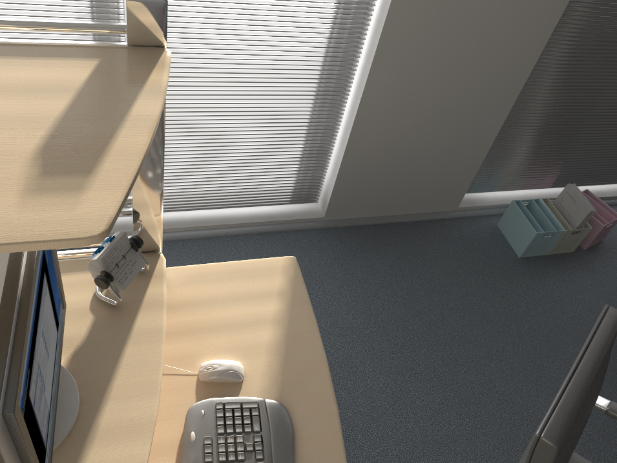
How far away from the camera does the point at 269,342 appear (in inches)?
61.0

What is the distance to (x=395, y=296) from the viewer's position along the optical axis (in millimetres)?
2726

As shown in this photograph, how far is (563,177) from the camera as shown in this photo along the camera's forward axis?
11.1 feet

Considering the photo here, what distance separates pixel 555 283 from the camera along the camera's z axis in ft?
9.87

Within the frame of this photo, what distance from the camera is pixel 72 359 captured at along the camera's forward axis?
4.05 feet

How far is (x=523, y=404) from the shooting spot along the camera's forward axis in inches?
96.6

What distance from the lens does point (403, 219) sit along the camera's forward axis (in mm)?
3092

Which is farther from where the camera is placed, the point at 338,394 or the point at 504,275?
the point at 504,275

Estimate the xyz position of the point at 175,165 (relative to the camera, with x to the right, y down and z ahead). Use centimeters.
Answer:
(-58, -29, 248)

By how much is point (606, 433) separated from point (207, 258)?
6.21ft

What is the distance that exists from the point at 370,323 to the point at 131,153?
189 centimetres

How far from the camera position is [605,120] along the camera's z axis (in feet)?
10.2

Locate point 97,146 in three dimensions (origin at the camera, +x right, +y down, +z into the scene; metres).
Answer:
(-0.32, -0.13, 0.85)

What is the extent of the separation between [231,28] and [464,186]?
1.56 m

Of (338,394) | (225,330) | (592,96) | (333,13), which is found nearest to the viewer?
(225,330)

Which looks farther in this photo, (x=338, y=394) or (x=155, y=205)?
(x=338, y=394)

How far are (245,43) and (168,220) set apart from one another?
95 cm

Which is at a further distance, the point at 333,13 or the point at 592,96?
the point at 592,96

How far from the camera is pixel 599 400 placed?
1.67m

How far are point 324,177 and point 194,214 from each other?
2.14 ft

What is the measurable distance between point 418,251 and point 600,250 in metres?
1.12

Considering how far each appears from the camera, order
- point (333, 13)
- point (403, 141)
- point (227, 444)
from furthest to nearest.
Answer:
1. point (403, 141)
2. point (333, 13)
3. point (227, 444)

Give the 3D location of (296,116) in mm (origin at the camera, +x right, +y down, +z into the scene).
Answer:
(-51, -500, 2489)
